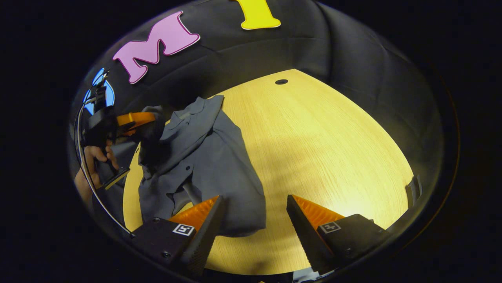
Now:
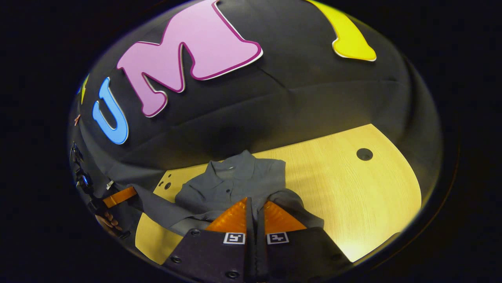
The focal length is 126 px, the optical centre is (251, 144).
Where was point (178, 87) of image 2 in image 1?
[155, 61]
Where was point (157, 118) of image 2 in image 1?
[138, 83]
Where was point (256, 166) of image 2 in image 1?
[205, 104]
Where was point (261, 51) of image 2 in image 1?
[199, 37]
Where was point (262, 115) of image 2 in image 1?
[203, 69]
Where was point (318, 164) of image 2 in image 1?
[244, 93]
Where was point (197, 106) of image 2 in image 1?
[166, 69]
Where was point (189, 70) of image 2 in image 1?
[162, 51]
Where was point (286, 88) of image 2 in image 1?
[214, 51]
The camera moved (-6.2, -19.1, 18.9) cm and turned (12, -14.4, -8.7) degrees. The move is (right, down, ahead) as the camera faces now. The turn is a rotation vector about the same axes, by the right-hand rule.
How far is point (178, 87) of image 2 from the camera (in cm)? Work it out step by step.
Match in image 1: (155, 61)
Lens distortion: too large to triangulate
Depth ≈ 22.1 cm
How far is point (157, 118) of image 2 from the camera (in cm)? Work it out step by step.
Match in image 1: (138, 83)
Lens distortion: too large to triangulate
Depth ≈ 28.6 cm
